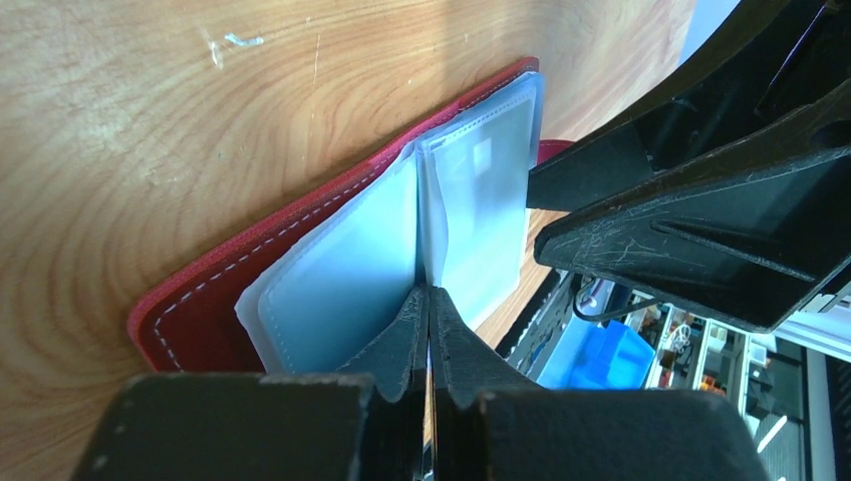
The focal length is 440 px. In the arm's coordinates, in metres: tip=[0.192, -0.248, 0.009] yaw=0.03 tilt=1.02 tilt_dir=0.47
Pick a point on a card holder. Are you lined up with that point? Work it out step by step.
Card holder: pixel (185, 328)
Where the gripper would land if lowered straight down: (416, 290)
Error right in the picture ≈ -0.076 m
Error up in the picture ≈ 0.038 m (measured in the arm's xy plane; from this camera angle, the point appears below the landing spot)
Picture right, in the arm's axes = (cos(yaw), sin(yaw)) = (cos(0.03), sin(0.03)) = (1.000, 0.030)
Picture up, in the arm's axes = (-sin(yaw), cos(yaw)) = (-0.030, 1.000)
Move = error right * picture right + error up * picture up = -0.076 * (1.000, 0.030) + 0.038 * (-0.030, 1.000) = (-0.077, 0.036) m
Goal = tip + move = (0.192, -0.248) + (-0.077, 0.036) = (0.115, -0.212) m
Distance to move = sqrt((-0.077)^2 + 0.036^2) = 0.085 m
Lined up (within 0.02 m)? 0.085 >= 0.02, so no
